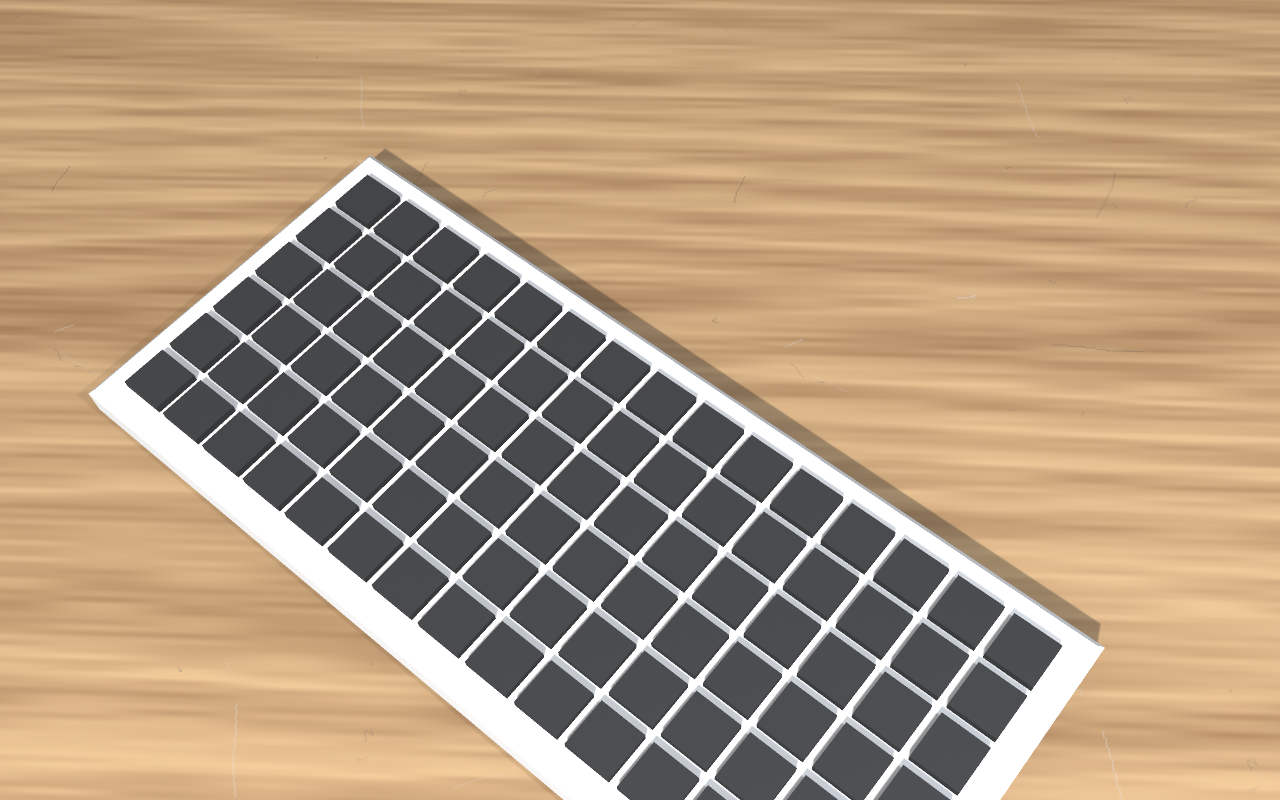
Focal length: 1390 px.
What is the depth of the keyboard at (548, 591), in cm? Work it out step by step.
Real size ≈ 13.1 cm
Edge pixels: (465, 716), (695, 373)
Apparent size = √((695 - 465)² + (716 - 373)²) = 413 px
Depth = focal length · real size / apparent size = 1390 · 13.1 / 413 = 44.1 cm
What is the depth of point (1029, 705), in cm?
39.1
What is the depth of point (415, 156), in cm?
52.0
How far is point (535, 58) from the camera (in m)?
0.545
